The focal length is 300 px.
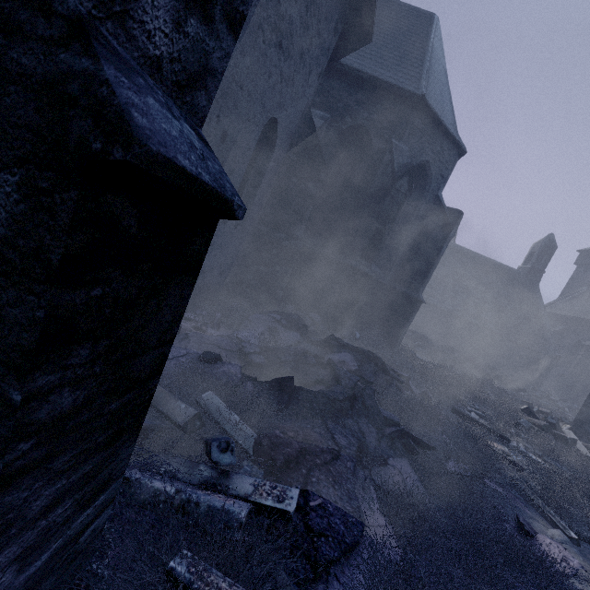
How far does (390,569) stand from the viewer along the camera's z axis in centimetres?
205

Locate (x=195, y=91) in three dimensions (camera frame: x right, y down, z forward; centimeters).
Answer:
(-37, -76, 110)

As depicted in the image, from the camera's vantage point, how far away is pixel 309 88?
641 centimetres

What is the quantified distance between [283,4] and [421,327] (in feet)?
72.8

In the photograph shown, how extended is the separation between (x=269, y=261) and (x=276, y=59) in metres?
3.97

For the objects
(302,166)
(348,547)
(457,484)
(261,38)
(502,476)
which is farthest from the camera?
(302,166)

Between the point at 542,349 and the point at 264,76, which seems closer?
the point at 264,76

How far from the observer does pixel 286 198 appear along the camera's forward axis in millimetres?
7090

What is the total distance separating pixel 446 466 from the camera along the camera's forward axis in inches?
148

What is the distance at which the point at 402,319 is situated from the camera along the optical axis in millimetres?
10195

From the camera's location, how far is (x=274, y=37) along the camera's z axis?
4262mm

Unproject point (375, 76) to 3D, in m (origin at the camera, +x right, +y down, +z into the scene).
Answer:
(2.32, -6.30, 8.48)

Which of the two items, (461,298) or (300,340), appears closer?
(300,340)

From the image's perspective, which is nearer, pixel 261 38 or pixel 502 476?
pixel 261 38

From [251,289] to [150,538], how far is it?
609 cm

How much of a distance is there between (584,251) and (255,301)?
41342mm

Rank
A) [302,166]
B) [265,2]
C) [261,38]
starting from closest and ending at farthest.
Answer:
[265,2] → [261,38] → [302,166]

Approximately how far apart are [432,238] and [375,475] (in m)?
9.09

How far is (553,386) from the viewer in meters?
23.8

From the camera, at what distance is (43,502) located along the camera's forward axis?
928 mm

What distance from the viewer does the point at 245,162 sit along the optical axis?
5.16 meters

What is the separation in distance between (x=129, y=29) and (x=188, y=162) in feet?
1.17

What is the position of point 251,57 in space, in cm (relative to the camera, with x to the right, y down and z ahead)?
(-59, -319, 396)
